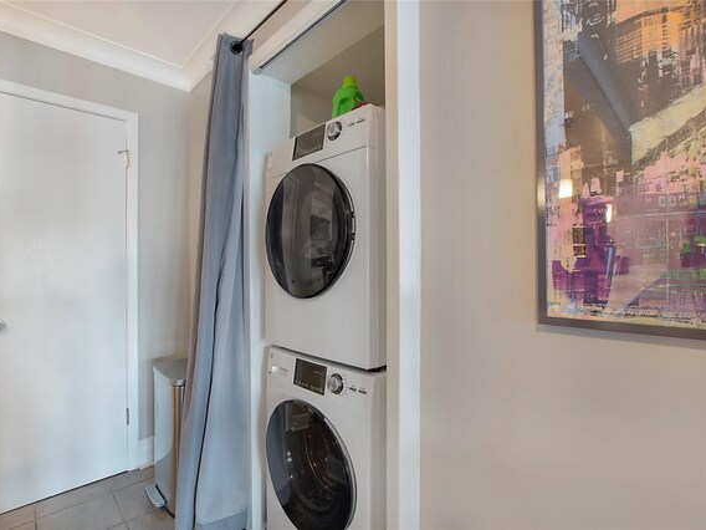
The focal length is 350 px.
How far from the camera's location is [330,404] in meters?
1.21

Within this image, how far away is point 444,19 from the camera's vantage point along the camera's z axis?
1.04m

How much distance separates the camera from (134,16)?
1786 mm

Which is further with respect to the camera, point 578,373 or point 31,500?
point 31,500

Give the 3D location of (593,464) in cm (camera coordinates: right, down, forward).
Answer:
(55, 46, 80)

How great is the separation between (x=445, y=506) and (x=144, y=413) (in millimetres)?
2026

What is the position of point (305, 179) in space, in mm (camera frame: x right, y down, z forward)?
(-181, -321, 1315)

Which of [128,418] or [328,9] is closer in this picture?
[328,9]

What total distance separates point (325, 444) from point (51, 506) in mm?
1721

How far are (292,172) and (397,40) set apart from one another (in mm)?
586

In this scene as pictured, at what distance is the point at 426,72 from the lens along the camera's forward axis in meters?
1.08

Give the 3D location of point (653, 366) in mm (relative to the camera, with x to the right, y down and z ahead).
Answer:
(621, 210, 723)

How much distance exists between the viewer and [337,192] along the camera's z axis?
1191 millimetres

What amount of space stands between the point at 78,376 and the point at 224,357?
1121mm

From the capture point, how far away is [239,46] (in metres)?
1.64

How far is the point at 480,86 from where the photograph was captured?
0.97 metres

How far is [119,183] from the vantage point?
2.12m

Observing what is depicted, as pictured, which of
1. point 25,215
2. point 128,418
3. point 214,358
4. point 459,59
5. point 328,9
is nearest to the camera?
point 459,59

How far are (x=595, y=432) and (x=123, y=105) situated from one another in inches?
108

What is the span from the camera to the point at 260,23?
1658 millimetres

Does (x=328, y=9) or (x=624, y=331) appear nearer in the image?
(x=624, y=331)

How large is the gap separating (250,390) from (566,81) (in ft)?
5.18

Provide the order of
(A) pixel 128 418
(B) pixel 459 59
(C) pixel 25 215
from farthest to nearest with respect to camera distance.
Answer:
(A) pixel 128 418 > (C) pixel 25 215 > (B) pixel 459 59
